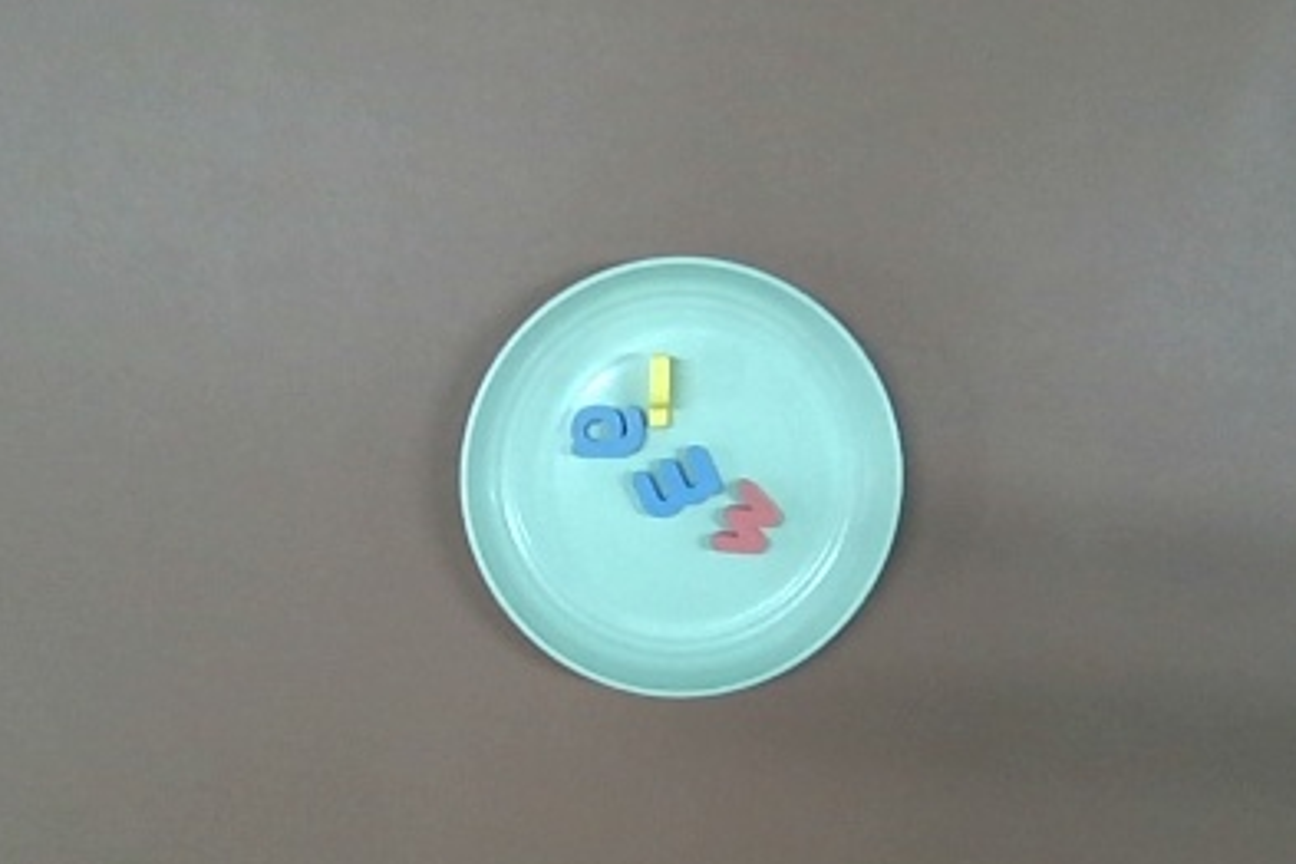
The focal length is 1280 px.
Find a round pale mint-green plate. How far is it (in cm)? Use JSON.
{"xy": [628, 591], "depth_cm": 60.4}
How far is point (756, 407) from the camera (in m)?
0.59
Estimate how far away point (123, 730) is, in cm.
61.3
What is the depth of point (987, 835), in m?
0.64
